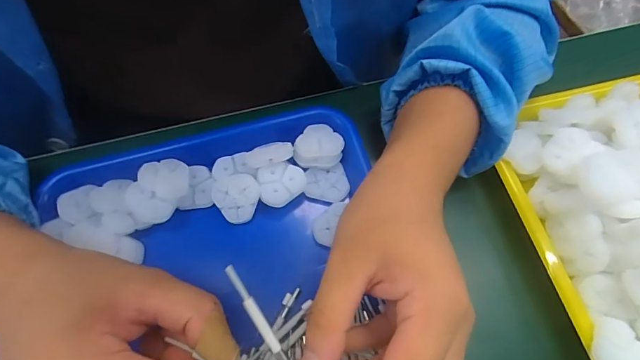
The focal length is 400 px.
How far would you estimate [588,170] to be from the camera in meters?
0.284

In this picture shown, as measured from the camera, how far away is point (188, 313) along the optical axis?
0.641 ft

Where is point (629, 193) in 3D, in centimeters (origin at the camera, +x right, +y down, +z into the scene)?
(21.1, 0.9, 27.5)

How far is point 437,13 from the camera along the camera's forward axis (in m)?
0.310

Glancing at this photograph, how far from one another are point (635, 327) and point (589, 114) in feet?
0.525

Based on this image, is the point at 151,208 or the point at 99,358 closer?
the point at 99,358

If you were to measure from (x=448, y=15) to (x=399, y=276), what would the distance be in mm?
203

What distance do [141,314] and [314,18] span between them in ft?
0.705

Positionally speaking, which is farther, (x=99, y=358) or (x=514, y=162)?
(x=514, y=162)

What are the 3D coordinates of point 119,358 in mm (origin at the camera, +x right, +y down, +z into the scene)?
(-84, 75, 166)

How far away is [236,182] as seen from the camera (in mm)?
303

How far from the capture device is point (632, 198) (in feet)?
0.899

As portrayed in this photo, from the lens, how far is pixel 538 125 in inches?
12.42

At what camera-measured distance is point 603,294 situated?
27.2cm

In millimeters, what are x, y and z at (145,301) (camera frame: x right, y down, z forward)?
(-86, 60, 196)

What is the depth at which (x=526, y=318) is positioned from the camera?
28.9cm

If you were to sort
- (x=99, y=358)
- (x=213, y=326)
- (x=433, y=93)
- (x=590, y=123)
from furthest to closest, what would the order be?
(x=590, y=123) → (x=433, y=93) → (x=213, y=326) → (x=99, y=358)

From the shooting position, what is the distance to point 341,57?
31.1 centimetres

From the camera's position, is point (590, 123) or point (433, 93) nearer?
point (433, 93)

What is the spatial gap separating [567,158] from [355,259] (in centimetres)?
19.3

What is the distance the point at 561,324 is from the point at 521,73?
0.173m

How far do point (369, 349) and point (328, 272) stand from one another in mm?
55

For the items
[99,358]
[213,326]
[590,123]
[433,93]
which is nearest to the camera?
[99,358]
